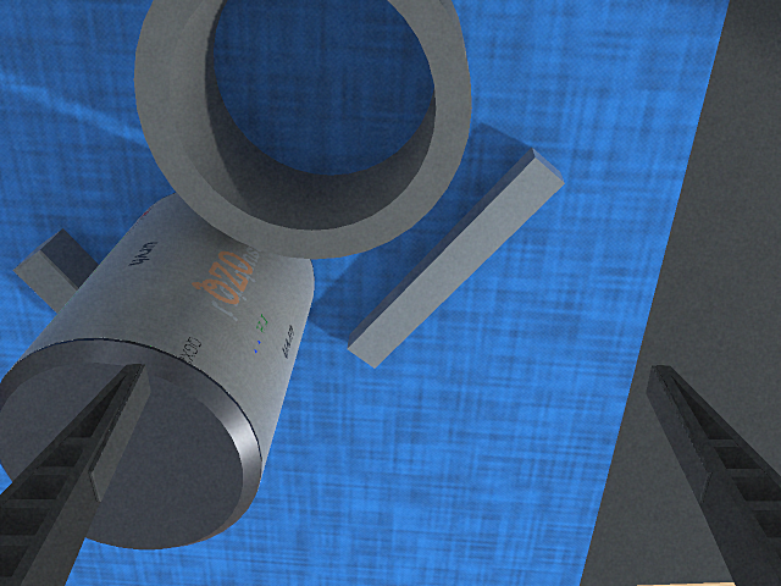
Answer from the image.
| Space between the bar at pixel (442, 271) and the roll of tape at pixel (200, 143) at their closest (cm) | 2.5 cm |
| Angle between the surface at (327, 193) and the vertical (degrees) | 0 degrees |
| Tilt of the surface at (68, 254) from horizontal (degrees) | 90 degrees |
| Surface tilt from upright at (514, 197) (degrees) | 90 degrees |
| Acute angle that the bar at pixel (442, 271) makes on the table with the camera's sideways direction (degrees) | 50 degrees |
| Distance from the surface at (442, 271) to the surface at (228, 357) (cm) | 10.2 cm |
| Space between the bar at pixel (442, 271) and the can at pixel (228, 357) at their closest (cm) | 2.0 cm |
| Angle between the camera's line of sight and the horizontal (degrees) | 60 degrees |
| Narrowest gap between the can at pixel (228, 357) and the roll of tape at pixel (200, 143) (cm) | 0.5 cm |
